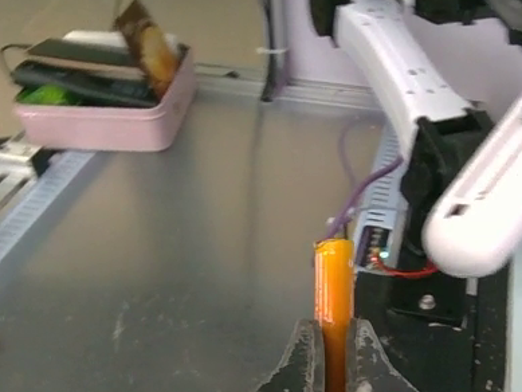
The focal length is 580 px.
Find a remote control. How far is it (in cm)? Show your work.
Location: (112, 93)
Endpoints: (11, 74), (155, 98)
Size in pixels = √((155 − 11)² + (98 − 74)²) = 146 px
Actual size ≈ 17.5 cm
Depth = focal length × actual size / size in pixels = 580 × 17.5 / 146 = 69.5 cm
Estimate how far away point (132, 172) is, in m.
0.673
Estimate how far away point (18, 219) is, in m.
0.610
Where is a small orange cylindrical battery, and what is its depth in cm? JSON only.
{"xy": [333, 251], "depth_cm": 13.9}
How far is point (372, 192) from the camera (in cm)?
65.3
